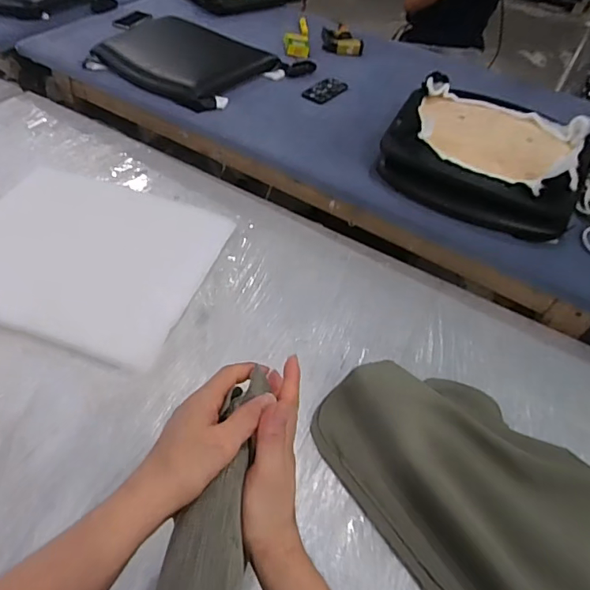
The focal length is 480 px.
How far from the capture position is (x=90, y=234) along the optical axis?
1.10 m

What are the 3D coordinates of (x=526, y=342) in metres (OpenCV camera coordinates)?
(0.510, 0.105, 1.163)

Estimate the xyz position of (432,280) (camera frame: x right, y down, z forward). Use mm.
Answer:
(330, -36, 1238)

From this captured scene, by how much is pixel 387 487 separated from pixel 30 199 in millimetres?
1058

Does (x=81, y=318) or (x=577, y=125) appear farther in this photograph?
(x=577, y=125)

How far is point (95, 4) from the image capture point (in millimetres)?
1719

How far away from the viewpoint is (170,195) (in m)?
1.29

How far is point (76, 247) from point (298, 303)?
542 mm

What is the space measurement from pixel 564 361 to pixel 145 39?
153.2 centimetres

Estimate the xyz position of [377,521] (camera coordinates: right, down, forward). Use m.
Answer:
(0.129, 0.372, 0.820)

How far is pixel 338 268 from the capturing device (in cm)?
120.0

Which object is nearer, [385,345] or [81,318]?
[81,318]

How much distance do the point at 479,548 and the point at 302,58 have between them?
1492 millimetres

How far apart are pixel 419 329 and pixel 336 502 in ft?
1.44

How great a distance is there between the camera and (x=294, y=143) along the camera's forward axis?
4.252 ft

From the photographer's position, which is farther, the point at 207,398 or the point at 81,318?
the point at 81,318

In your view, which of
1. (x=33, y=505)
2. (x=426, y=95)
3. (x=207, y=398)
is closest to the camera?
(x=207, y=398)

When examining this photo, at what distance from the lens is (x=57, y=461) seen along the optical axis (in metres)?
0.78

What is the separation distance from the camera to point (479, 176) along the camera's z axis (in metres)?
1.13

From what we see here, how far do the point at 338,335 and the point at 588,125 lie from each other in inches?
30.98

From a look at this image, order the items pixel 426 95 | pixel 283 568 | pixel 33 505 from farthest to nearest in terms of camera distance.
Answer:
pixel 426 95, pixel 33 505, pixel 283 568

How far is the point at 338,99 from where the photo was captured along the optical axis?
148.6cm

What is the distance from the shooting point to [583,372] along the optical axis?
3.645 ft
